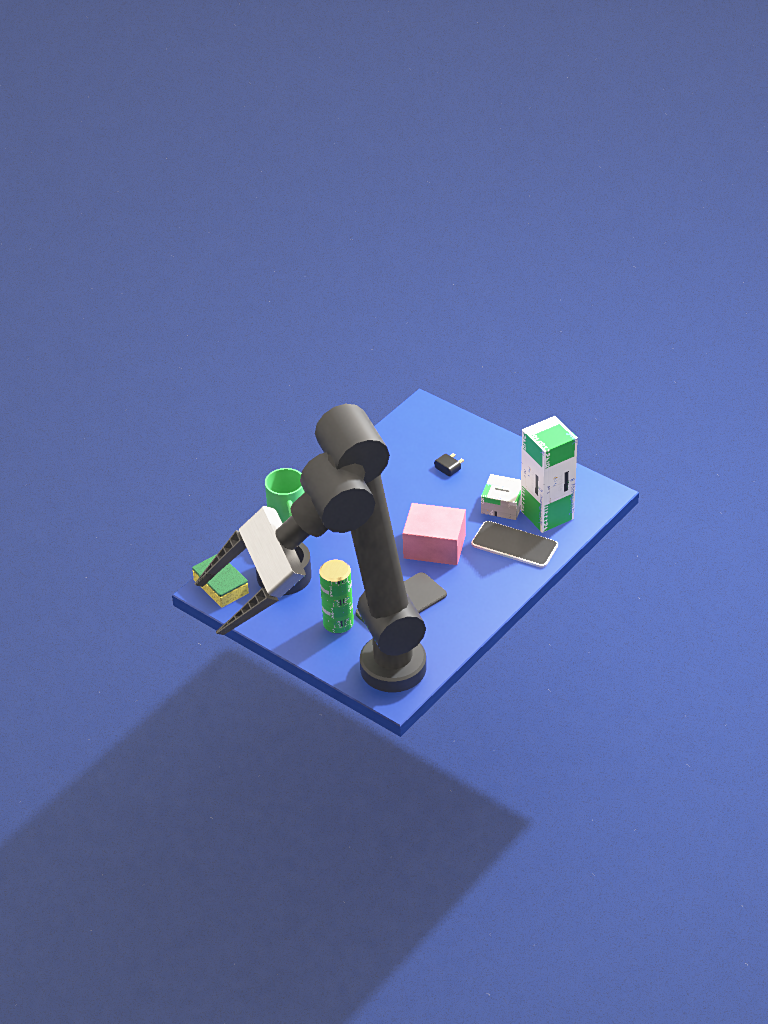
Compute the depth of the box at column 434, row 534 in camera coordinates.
3.63 metres from the camera.
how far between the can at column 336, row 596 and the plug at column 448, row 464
Straight line: 0.47 metres.
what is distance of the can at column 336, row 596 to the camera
Roughly 3.48 metres from the viewpoint.
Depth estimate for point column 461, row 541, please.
Roughly 3.67 metres.
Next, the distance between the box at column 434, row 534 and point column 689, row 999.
Looks like 0.98 metres.
